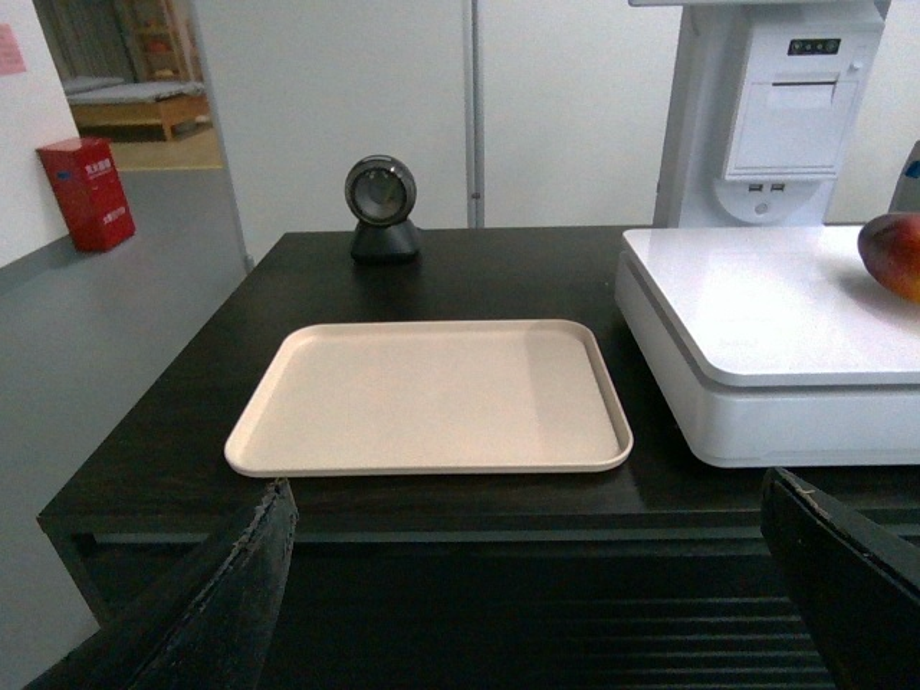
How far sideways must you move the gripper to be aligned with the beige tray?
left by 4.0 cm
How far in front of the end effector tip, along its axis, is the beige tray?
about 34.1 cm
